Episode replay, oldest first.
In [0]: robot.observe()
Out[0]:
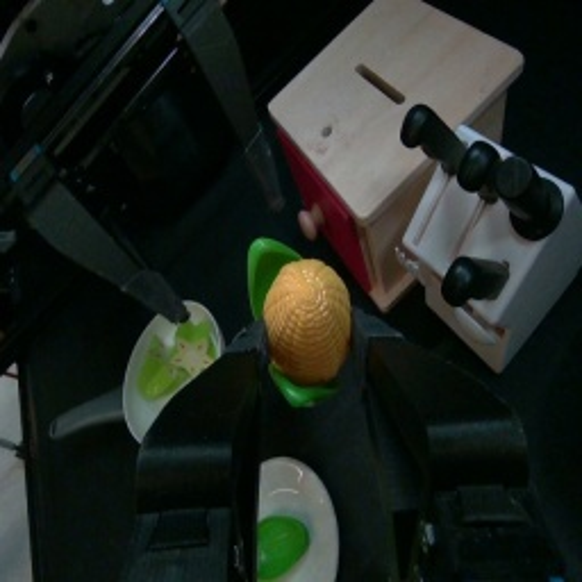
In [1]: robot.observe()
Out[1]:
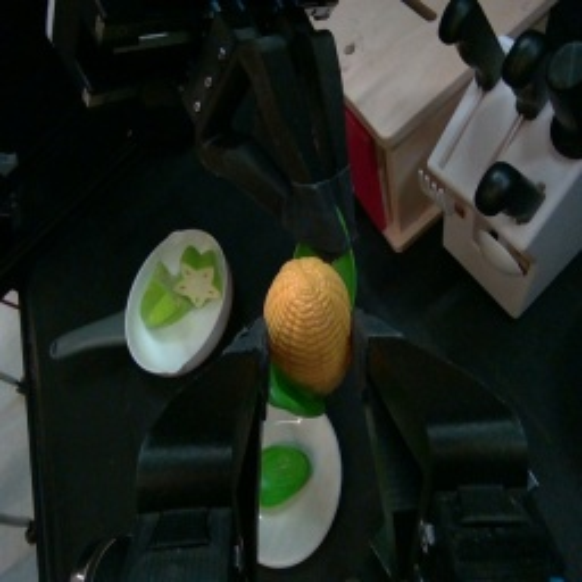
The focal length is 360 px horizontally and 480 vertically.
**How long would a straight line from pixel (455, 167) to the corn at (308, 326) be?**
126 mm

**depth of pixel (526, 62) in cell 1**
131 mm

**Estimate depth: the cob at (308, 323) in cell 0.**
125 mm

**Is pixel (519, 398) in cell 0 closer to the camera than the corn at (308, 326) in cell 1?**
No

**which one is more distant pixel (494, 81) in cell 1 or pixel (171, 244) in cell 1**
Pixel (171, 244) in cell 1

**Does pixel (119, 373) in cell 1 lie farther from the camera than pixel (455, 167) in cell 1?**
Yes

